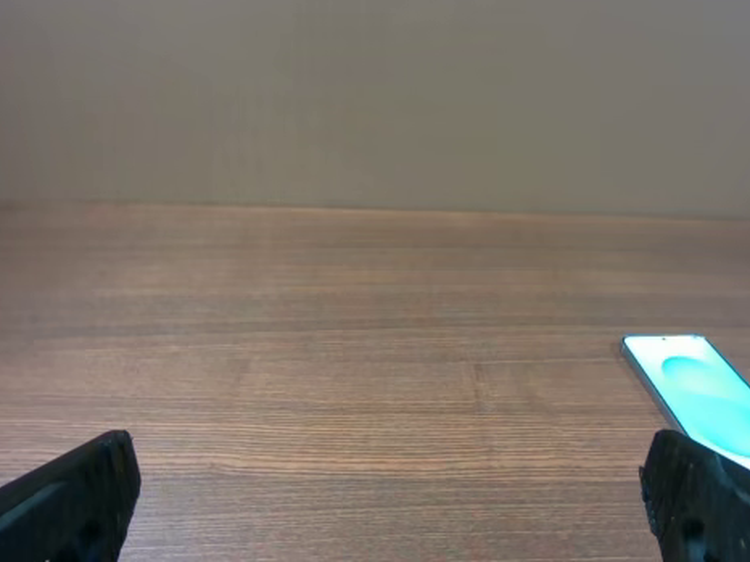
remaining stroke from fingertips to the phone @ 710,403: 8.3 inches
sideways move to the phone @ 710,403: right: 8.5 inches
